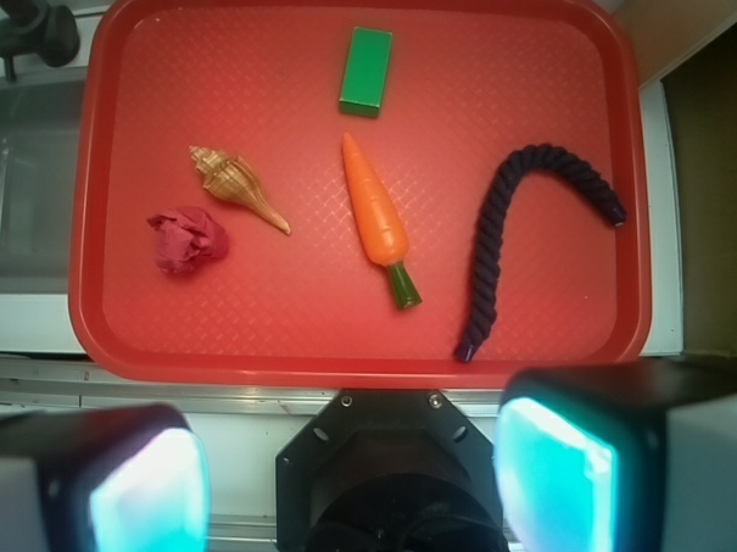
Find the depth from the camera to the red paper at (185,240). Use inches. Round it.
approx. 10 in
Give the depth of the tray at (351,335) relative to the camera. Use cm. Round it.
approx. 28 cm
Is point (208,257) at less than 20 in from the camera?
yes
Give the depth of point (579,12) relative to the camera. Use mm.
approx. 310 mm
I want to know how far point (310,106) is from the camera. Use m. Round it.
approx. 0.30 m
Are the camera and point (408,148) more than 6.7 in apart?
yes
